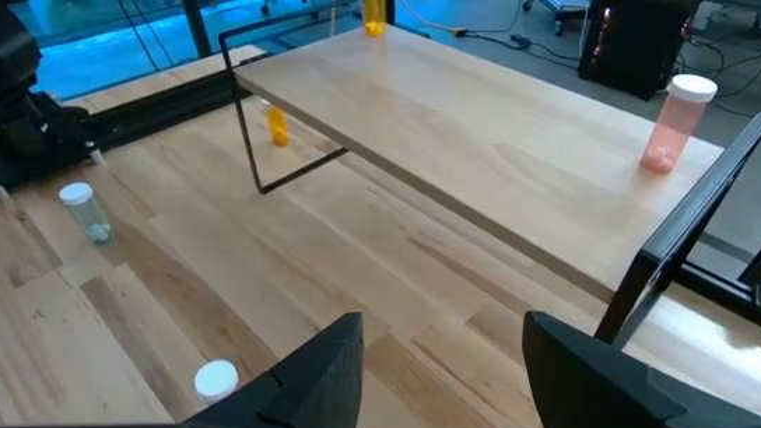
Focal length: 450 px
tool tip to the pink bottle located at (x=693, y=90) - 11in
